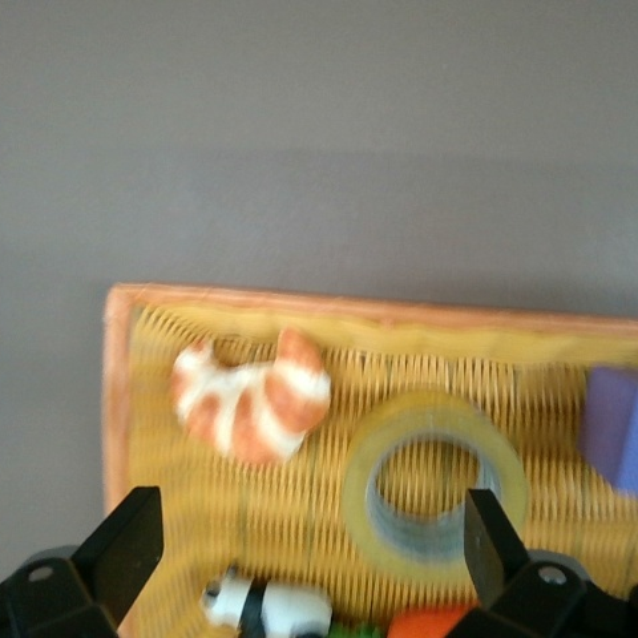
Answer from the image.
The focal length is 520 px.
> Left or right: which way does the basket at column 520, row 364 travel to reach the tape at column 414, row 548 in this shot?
left
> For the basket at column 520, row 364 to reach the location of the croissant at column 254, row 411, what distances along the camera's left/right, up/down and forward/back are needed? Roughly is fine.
left 170 mm, down 26 mm, back 29 mm
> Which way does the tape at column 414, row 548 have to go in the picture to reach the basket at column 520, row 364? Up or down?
up
